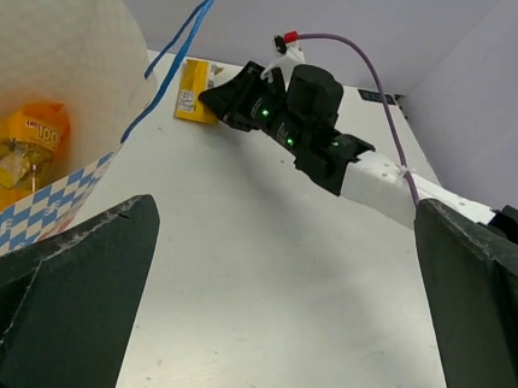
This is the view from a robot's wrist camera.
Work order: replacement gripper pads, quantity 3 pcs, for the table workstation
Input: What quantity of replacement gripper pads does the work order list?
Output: The work order lists 3 pcs of replacement gripper pads.
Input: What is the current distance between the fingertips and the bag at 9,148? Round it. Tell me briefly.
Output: roughly 41 centimetres
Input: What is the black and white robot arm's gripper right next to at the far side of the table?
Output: It is right next to a small yellow package.
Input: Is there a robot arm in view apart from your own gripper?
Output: Yes, a black and white robot arm is reaching across the table.
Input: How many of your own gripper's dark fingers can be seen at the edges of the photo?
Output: Two dark gripper fingers can be seen.
